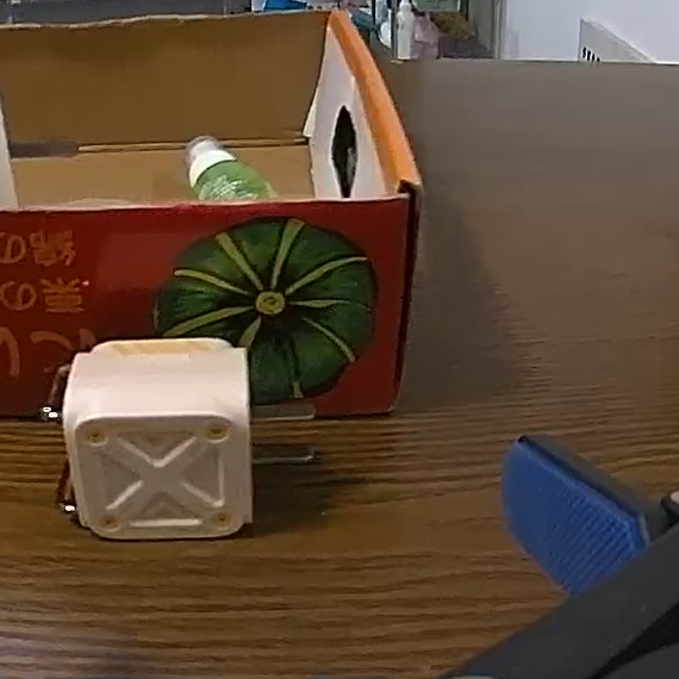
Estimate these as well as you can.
What gripper opening do I need for the small cream cube-shaped plug?
1.7 inches.
What's the camera's distance to the small cream cube-shaped plug?
7.8 inches.
